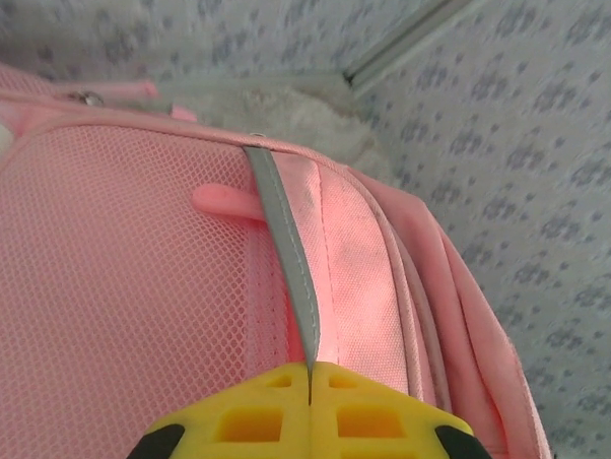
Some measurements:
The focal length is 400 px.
The surface at 554,198 further away than the surface at 317,19?
a. No b. Yes
b.
If I'm looking through this camera, how far away is the surface at 543,173?
a. 38.4 cm b. 85.3 cm c. 57.2 cm
c.
How far into the scene is the surface at 239,391, counting from the camera?
a. 2.9 cm b. 12.0 cm c. 7.5 cm d. 4.6 cm
c.
Depth-wise, which is further back, the surface at 435,201 or the surface at 374,33?
a. the surface at 435,201 b. the surface at 374,33
a.
Could you check if the surface at 601,335 is closer to the camera than 40 cm?
a. Yes b. No
b.
